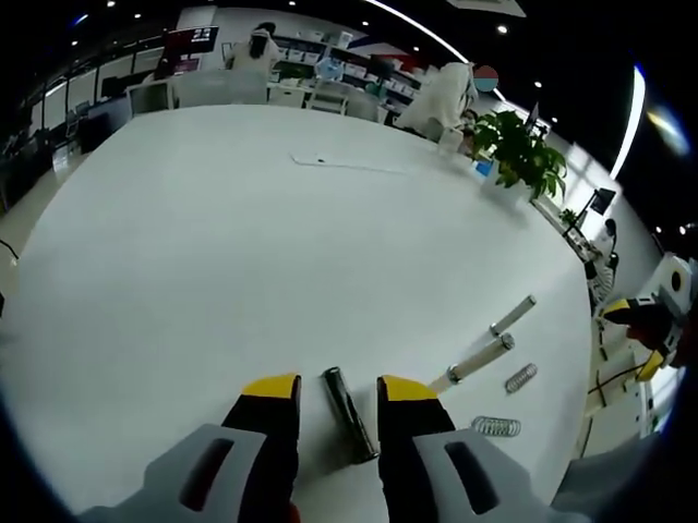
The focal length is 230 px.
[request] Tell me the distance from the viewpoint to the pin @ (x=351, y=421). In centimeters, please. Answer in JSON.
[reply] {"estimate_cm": 10.7}
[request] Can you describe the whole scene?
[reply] A gripper with yellow-tipped fingers is over a large white table, with a dark metal rod between its fingers. Other small metal parts lie to the right, and a leafy green plant stands near the far edge. Behind the table are chairs, shelves and a few people in a room with a dark ceiling and bright lights.
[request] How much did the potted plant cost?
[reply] Can't tell from the photo
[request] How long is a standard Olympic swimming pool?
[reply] A standard Olympic swimming pool is 50 metres long.
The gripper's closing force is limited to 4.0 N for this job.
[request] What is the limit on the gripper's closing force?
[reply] 4.0 N
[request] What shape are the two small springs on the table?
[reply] Coiled, like small cylinders
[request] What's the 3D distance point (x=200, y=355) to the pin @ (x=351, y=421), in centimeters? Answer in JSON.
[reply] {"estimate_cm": 9.6}
